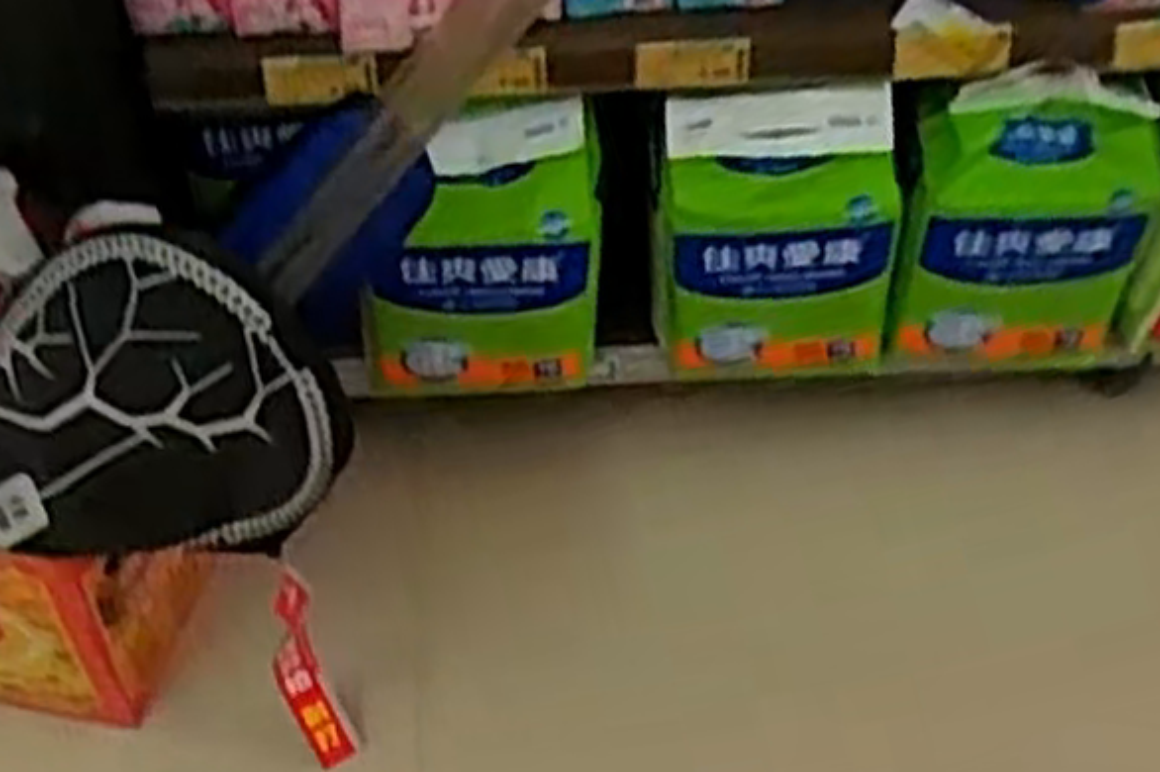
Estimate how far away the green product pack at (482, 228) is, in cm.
127.3
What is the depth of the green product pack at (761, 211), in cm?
127.2
